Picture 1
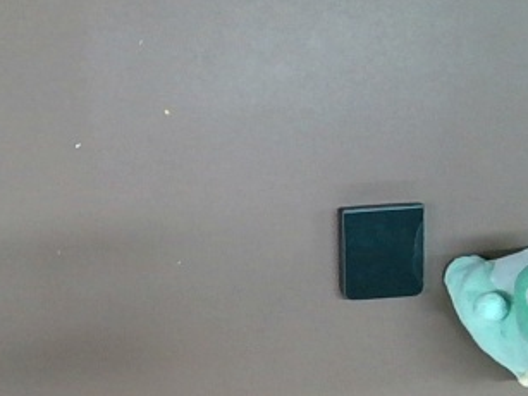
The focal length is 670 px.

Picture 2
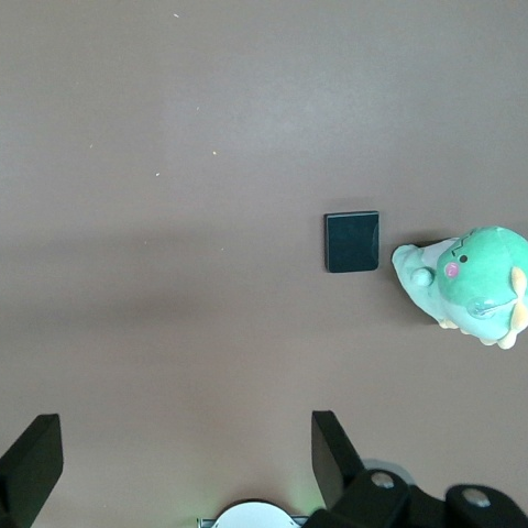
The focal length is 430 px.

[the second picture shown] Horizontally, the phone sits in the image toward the right.
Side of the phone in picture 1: right.
